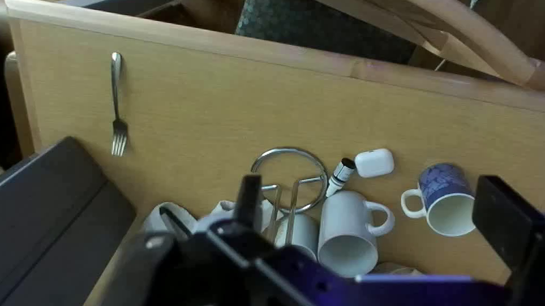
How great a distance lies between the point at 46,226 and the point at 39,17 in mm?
307

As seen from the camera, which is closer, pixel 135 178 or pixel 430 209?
pixel 430 209

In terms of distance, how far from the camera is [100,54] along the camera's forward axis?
608 millimetres

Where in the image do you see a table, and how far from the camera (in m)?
(204, 106), 0.634 m

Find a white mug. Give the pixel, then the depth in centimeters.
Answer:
[344, 217], 61.9 centimeters

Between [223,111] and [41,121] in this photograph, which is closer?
[223,111]

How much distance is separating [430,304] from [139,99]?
0.620 meters

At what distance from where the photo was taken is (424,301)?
0.287ft

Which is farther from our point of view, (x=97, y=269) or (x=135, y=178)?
(x=135, y=178)

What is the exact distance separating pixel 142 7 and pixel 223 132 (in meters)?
0.441

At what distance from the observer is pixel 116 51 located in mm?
601

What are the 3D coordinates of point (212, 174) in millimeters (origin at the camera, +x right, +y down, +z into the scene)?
(-106, 39, 706)

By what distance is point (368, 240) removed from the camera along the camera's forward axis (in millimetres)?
585

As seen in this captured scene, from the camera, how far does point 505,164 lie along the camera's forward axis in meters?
0.618

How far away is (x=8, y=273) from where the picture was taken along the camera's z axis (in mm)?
535

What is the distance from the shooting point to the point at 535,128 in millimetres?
578

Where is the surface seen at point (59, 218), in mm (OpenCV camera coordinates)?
(-329, 101, 629)

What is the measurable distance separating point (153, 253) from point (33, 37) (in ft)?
2.071

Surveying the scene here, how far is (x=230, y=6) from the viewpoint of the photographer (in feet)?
4.571
